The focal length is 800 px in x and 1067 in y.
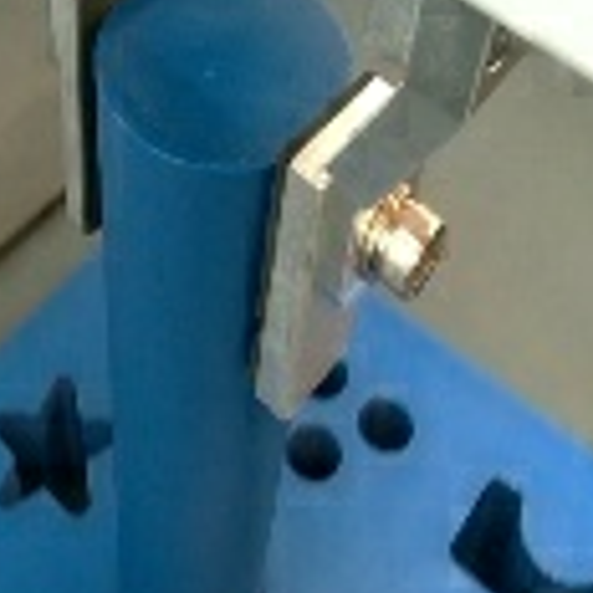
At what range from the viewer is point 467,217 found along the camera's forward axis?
40.6cm

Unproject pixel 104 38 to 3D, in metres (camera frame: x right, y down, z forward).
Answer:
(-0.030, -0.030, 0.126)

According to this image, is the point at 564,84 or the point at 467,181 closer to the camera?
the point at 467,181

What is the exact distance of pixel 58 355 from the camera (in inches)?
10.85

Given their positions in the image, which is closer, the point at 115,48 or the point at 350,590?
the point at 115,48

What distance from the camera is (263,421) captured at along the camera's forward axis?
151mm

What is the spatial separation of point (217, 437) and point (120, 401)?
0.067 ft

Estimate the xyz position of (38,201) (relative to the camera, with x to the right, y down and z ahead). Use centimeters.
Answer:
(-12.4, -3.5, 37.7)

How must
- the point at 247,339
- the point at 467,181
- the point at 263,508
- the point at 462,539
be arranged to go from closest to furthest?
the point at 247,339
the point at 263,508
the point at 462,539
the point at 467,181

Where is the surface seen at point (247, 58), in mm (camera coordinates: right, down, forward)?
(-8, -27, 128)

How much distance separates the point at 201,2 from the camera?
13.4cm

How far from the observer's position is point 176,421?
0.145 m

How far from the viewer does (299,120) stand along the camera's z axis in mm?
122

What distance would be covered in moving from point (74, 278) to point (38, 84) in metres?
0.119

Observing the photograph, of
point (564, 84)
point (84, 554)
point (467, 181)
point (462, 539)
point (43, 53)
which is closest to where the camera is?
point (84, 554)

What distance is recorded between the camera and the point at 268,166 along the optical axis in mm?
116

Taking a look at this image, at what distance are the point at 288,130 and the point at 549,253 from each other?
11.81 inches

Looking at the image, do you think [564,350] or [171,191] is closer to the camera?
[171,191]

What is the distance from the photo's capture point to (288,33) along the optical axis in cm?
13.3

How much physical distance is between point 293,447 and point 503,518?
69mm

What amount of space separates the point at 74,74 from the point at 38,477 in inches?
6.83

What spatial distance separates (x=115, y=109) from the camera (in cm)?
11.8

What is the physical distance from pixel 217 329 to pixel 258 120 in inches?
1.05
